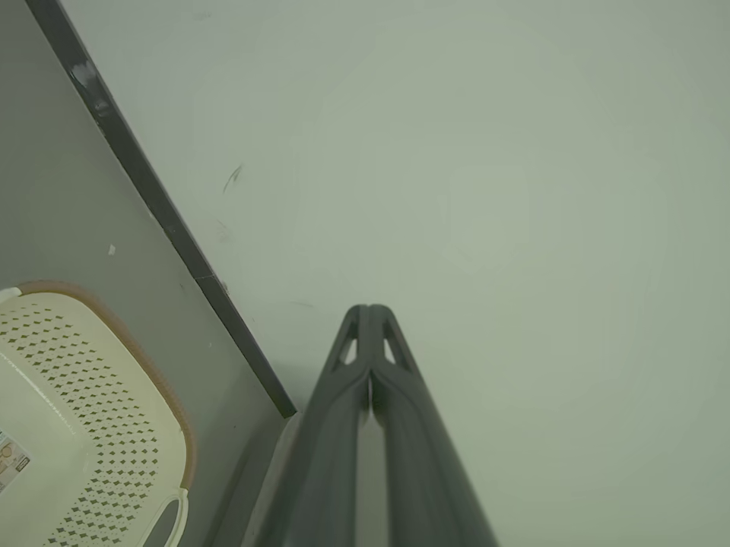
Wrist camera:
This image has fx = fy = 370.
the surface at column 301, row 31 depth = 440 millimeters
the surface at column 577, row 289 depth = 568 millimeters
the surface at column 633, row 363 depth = 623 millimeters
